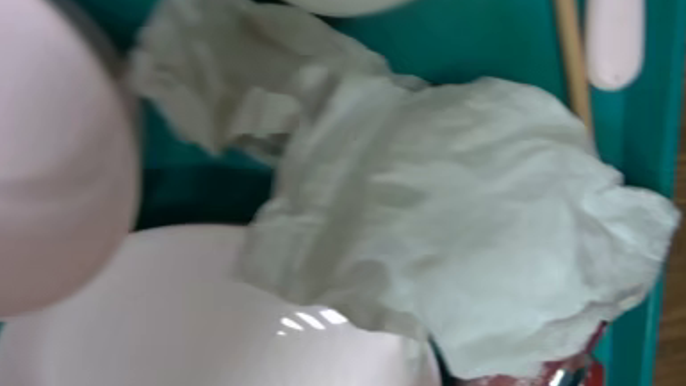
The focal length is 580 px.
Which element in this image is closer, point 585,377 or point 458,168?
point 458,168

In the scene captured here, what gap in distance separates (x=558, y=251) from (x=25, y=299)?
178 mm

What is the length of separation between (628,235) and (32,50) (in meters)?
0.210

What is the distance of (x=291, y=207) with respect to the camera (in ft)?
0.605

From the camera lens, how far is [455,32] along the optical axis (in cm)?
21.0

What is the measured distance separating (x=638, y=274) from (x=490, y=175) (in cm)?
7.7

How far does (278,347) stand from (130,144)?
0.121 metres

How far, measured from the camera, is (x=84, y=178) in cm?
21.9

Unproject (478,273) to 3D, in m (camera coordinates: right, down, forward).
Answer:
(0.045, 0.027, 0.189)

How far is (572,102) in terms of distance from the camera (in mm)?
216

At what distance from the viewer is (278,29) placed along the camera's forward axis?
0.191 metres

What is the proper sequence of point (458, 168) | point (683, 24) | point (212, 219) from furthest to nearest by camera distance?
point (212, 219), point (683, 24), point (458, 168)

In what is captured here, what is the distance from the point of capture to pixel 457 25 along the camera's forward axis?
8.24 inches

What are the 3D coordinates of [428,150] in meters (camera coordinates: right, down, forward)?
(0.026, -0.013, 0.174)

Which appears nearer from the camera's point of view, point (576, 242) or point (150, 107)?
point (576, 242)

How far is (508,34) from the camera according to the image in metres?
0.210

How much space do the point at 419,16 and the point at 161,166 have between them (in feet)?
0.365

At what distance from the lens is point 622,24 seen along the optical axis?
0.659 feet

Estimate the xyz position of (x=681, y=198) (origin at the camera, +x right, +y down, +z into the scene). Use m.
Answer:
(0.149, 0.002, 0.239)

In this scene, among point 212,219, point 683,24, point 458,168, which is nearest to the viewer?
point 458,168

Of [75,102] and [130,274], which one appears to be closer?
[75,102]

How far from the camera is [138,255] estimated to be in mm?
237

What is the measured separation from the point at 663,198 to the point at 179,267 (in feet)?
0.627
